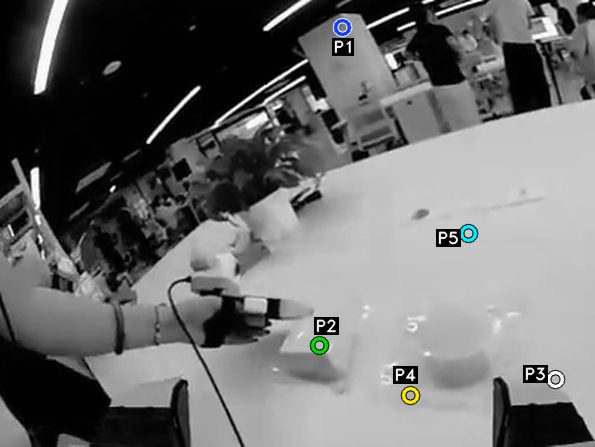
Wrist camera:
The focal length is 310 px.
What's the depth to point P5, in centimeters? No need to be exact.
approximately 45 cm
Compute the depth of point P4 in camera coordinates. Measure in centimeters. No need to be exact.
approximately 27 cm
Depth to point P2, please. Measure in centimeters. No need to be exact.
approximately 35 cm
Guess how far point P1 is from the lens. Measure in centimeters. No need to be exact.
approximately 460 cm
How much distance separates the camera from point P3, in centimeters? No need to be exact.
approximately 18 cm
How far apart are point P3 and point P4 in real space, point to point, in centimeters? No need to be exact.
approximately 15 cm
